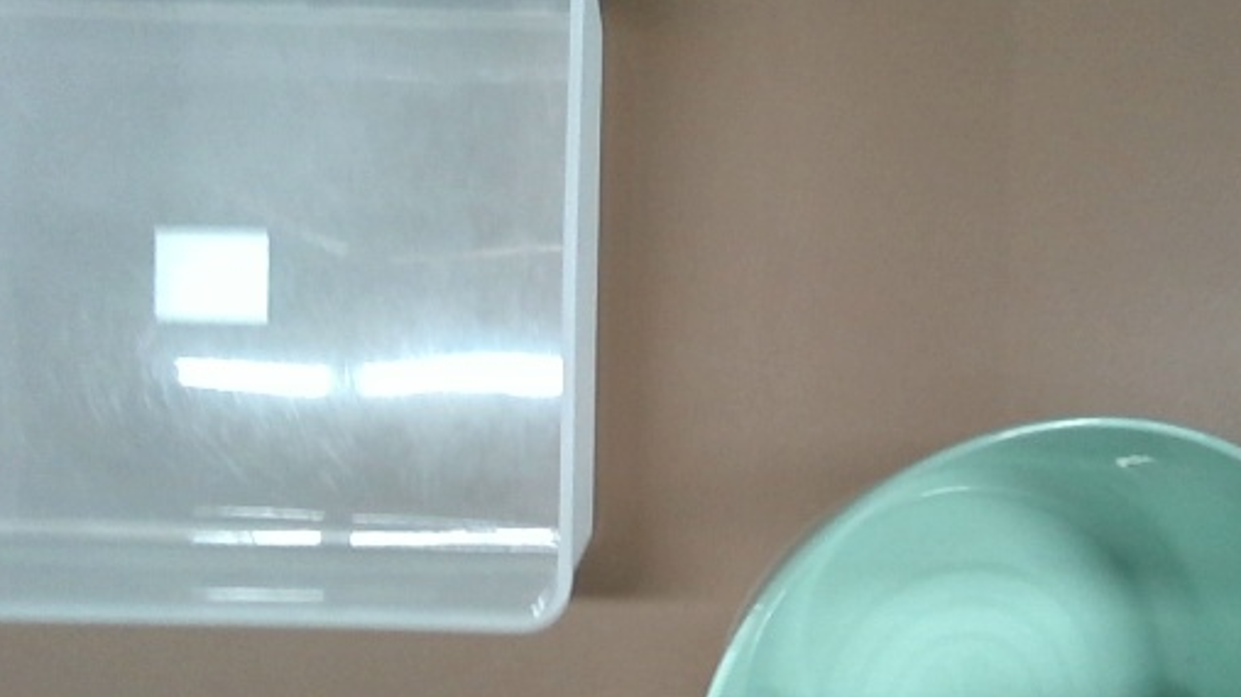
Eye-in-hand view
Compared to 6 centimetres, is the white sticker located at (209, 270) wider?
A) No
B) Yes
A
Distance of the mint-green bowl located at (1085, 649) relative to the box located at (285, 74)?
A) 57.3 centimetres
B) 136.7 centimetres
C) 88.5 centimetres
D) 37.1 centimetres
D
Say which is nearer to the lens: the box located at (285, 74) or the mint-green bowl located at (1085, 649).
A) the box
B) the mint-green bowl
B
the depth at the white sticker located at (209, 270)?
A) 38.1 centimetres
B) 22.1 centimetres
A
